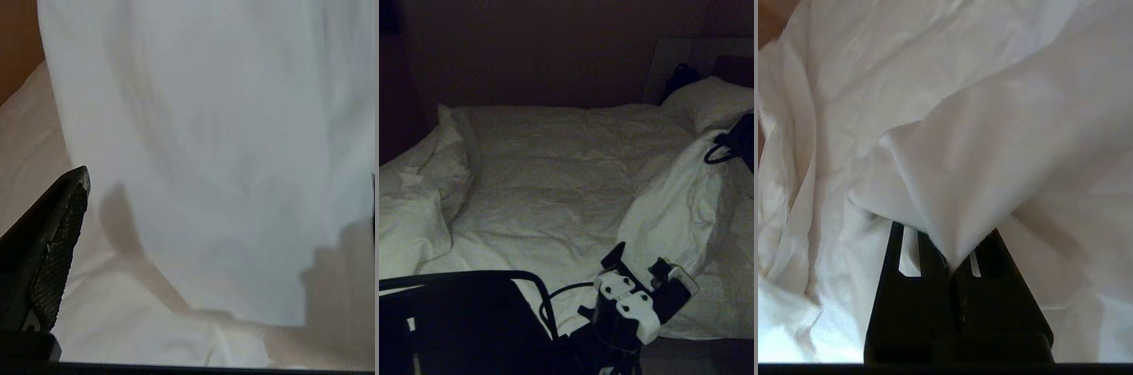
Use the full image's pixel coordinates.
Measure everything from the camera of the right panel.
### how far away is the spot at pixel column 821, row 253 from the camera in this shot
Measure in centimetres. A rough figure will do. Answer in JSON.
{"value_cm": 76}

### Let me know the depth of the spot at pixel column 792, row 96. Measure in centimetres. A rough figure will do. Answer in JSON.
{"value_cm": 104}

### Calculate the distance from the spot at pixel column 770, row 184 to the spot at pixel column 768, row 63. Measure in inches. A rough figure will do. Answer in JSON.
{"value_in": 23}

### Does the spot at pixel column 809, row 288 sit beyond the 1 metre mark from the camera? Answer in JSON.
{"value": false}

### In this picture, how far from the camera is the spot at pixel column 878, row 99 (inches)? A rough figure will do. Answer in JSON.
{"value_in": 34}

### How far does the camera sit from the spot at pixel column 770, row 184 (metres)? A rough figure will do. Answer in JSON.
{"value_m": 0.81}

